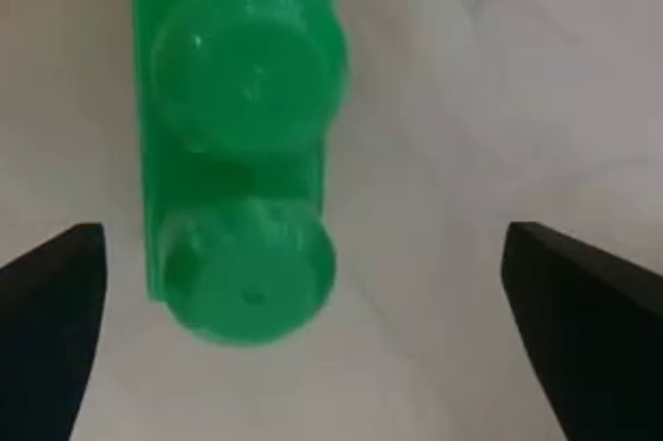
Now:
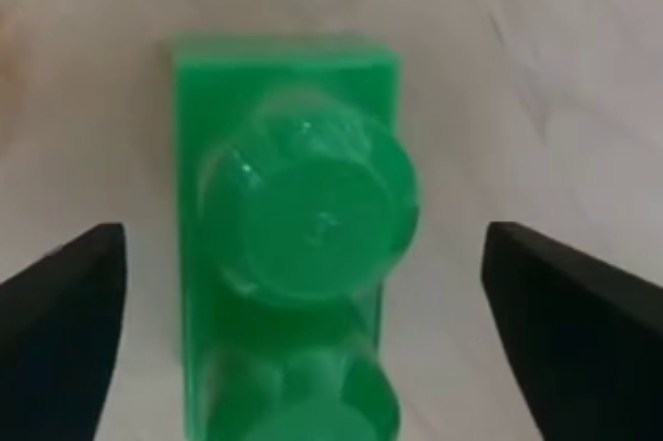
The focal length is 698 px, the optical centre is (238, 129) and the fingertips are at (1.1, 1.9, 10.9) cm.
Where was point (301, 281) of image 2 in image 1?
[245, 134]
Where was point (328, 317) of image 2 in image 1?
[270, 170]
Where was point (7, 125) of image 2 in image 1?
out of view
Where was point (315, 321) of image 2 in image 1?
[259, 174]
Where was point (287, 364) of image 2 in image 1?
[233, 212]
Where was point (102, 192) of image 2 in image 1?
[66, 78]
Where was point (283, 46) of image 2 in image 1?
out of view
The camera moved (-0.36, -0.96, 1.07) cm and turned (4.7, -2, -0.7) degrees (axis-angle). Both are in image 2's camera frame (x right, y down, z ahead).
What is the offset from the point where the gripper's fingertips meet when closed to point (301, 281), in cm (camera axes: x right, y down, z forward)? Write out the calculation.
Match in image 1: (245, 134)
Lens distortion: small
Without the rotation = (245, 134) rotated by (-4.7, 2, 0.7) degrees = (269, 192)
Parallax in y = 192 - 281 = -89 px
Pixels from centre = 192 - 129 = 63 px
Depth = (focal length * move down - pixels from centre * move ahead) / parallax = (698 * (-0.96) - 63 * 1.07) / (-89) = (-670.08 - 67.41) / (-89) = -737.49 / (-89) = 8.3 cm
Right of the camera = (x - centre x) * depth / focal length = (301 - 238) * 8.3 / 698 = 0.7 cm
Down from the camera = (y - centre y) * depth / focal length = (281 - 129) * 8.3 / 698 = 1.8 cm
From the fingertips = (right, down, depth) - fingertips = (0.7, 1.8, 8.3) - (1.1, 1.9, 10.9) = (-0.4, -0.1, -2.6) cm
Would closing now pinch that exact spot? yes
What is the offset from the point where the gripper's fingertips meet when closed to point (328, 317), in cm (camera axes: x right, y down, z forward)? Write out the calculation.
Match in image 1: (270, 170)
Lens distortion: small
Without the rotation = (270, 170) rotated by (-4.7, 2, 0.7) degrees = (294, 229)
Parallax in y = 229 - 317 = -88 px
Pixels from centre = 229 - 129 = 100 px
Depth = (focal length * move down - pixels from centre * move ahead) / parallax = (698 * (-0.96) - 100 * 1.07) / (-88) = (-670.08 - 107) / (-88) = -777.08 / (-88) = 8.8 cm
Right of the camera = (x - centre x) * depth / focal length = (328 - 238) * 8.8 / 698 = 1.1 cm
Down from the camera = (y - centre y) * depth / focal length = (317 - 129) * 8.8 / 698 = 2.4 cm
From the fingertips = (right, down, depth) - fingertips = (1.1, 2.4, 8.8) - (1.1, 1.9, 10.9) = (0.0, 0.5, -2.1) cm
Would closing now pinch that exact spot? yes
